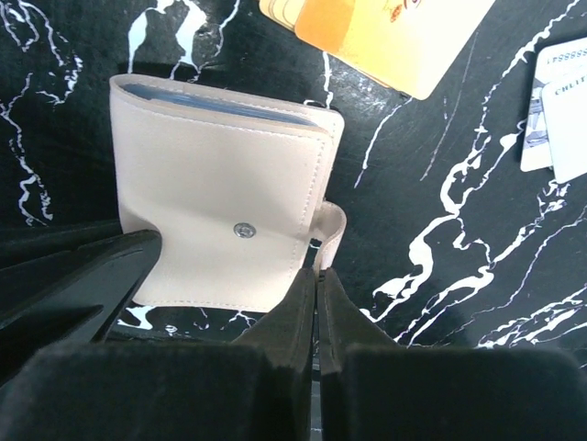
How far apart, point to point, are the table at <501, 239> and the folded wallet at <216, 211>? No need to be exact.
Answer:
~0.15 m
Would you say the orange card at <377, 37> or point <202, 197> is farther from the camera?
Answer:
Point <202, 197>, by depth.
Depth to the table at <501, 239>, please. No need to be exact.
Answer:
It's 0.20 m away.
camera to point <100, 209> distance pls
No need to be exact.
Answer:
Estimated at 0.17 m.
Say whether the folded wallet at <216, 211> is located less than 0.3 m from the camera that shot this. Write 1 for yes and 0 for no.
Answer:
1
